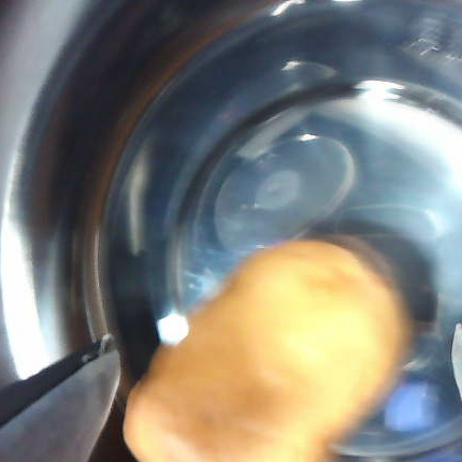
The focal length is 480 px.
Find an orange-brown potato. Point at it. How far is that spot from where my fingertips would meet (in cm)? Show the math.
Where the fingertips would meet: pixel (289, 349), depth ≈ 13.4 cm
Orange-brown potato: pixel (270, 365), depth ≈ 11.9 cm
Forward = object depth - fingertip depth = 11.9 - 13.4 = -1.5 cm
Right of the fingertips ≈ -0.5 cm
Down from the fingertips ≈ 0.1 cm
Total distance = √(forward² + right² + down²) = √((-1.5)² + (-0.5)² + 0.1²) = 1.6 cm
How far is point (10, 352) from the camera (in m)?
0.16
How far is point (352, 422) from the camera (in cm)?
12.4
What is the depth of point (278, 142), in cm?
19.1
